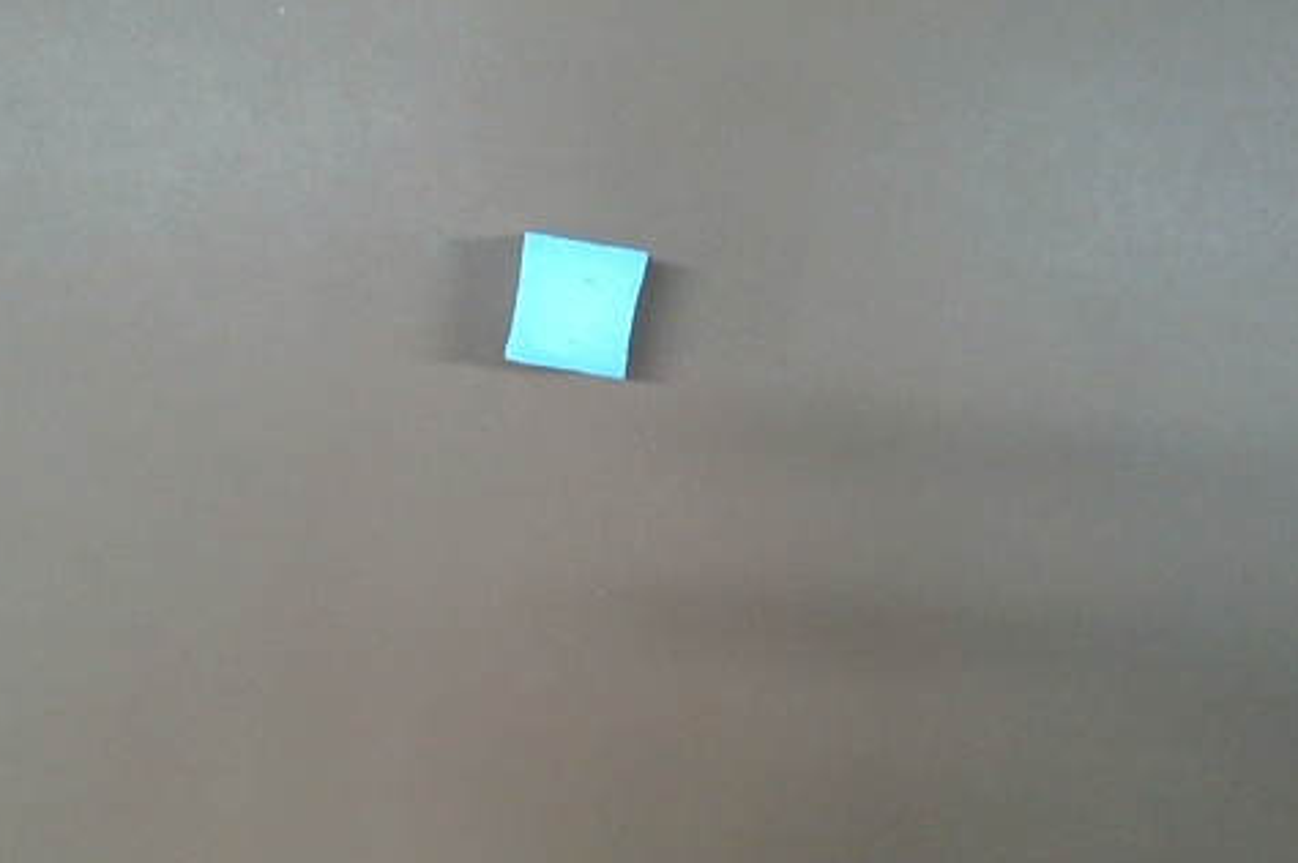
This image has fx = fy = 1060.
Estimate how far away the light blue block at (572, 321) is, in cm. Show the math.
Real size ~ 5.9 cm
Edge pixels: (565, 368), (586, 244)
Size in the image = sqrt((586 - 565)**2 + (368 - 244)**2) = 126 px
Distance = focal length * real size / size in the image = 1060 * 5.9 / 126 = 49.6 cm
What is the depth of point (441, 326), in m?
0.572
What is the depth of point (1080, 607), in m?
0.603
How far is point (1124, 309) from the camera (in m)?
0.558
